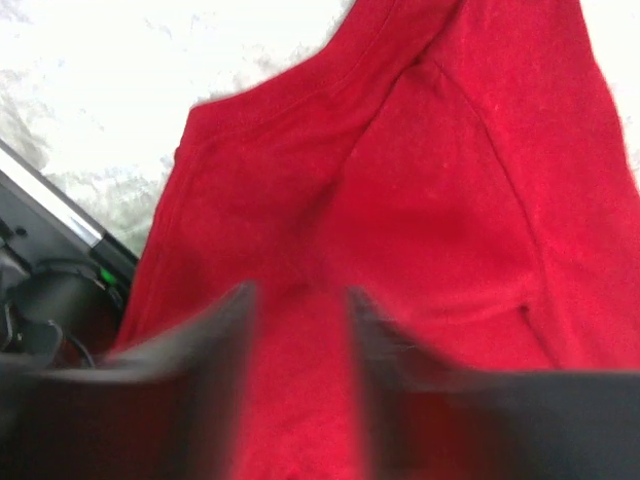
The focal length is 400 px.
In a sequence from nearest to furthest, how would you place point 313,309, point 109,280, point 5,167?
point 5,167
point 109,280
point 313,309

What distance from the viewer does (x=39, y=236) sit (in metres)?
0.230

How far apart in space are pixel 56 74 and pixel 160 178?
0.236 feet

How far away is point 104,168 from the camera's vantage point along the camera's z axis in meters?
0.229

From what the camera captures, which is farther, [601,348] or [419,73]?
[601,348]

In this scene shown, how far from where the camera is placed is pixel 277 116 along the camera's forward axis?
0.231 m

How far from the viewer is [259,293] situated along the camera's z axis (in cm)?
27.8

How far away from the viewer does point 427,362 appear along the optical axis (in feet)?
0.255

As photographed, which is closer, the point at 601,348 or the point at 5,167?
the point at 5,167

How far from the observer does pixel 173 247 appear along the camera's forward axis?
254 millimetres

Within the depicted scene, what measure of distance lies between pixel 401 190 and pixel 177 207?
142mm

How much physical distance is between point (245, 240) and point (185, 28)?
0.411 feet

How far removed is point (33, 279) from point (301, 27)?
0.205 meters

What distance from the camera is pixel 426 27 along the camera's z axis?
22.6cm

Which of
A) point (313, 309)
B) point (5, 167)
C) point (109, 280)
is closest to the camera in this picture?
point (5, 167)

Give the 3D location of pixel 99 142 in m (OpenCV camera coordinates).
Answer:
(-0.123, -0.055, 0.223)

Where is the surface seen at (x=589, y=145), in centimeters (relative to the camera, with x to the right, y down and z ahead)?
(18.4, -6.5, 27.4)

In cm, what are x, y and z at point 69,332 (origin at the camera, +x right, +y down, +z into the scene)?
(-12.4, 4.6, 19.6)

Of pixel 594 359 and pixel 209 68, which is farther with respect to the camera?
pixel 594 359

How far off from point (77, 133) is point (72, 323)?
0.338 feet

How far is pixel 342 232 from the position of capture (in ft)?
0.886

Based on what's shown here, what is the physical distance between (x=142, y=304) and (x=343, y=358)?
151 millimetres

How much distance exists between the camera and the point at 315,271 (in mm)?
278
